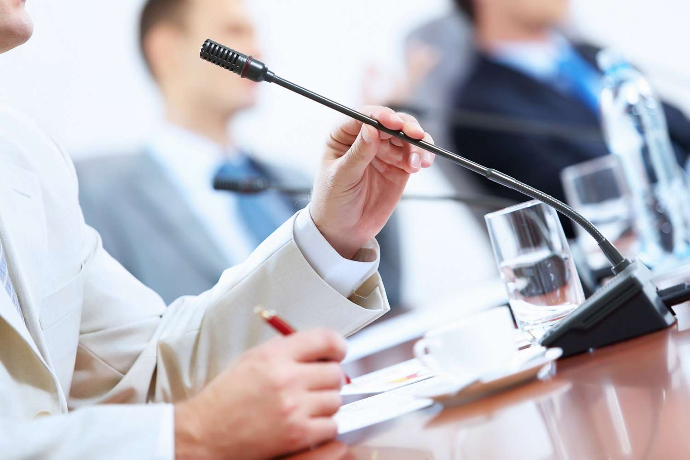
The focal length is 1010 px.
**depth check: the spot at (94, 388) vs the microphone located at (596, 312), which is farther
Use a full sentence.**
In this photo, of the spot at (94, 388) and the microphone located at (596, 312), the more distant one is the spot at (94, 388).

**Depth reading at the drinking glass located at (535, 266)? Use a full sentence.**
In this image, the depth of the drinking glass located at (535, 266) is roughly 96.2cm.

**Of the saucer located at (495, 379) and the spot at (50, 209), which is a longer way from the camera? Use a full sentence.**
As for the saucer located at (495, 379) and the spot at (50, 209), the farther away is the spot at (50, 209).

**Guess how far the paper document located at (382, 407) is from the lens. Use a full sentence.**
Looking through the camera, the paper document located at (382, 407) is about 87.1cm away.

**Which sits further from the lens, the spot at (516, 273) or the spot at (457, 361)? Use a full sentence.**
Out of the spot at (457, 361) and the spot at (516, 273), the one further from the camera is the spot at (516, 273).

